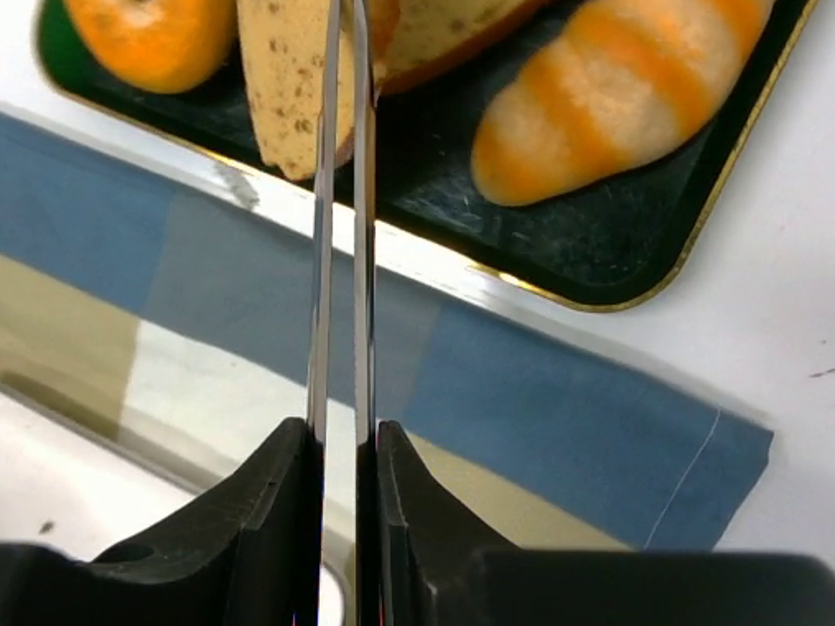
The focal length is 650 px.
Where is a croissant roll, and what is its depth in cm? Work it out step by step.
Position in the image: (633, 78)
Edges: (573, 15), (695, 133)
Size in pixels = √((695 - 573)² + (133 - 15)²) = 170 px
Real size ≈ 5.9 cm
Distance = focal length · real size / size in pixels = 650 · 5.9 / 170 = 22.6 cm
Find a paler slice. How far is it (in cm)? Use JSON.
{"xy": [476, 4], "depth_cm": 23.9}
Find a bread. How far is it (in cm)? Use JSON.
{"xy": [289, 78], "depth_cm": 23.2}
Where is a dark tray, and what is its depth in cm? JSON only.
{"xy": [600, 259], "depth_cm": 25.4}
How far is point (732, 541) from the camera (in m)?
0.25
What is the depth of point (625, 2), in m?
0.21
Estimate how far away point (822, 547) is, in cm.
24.0
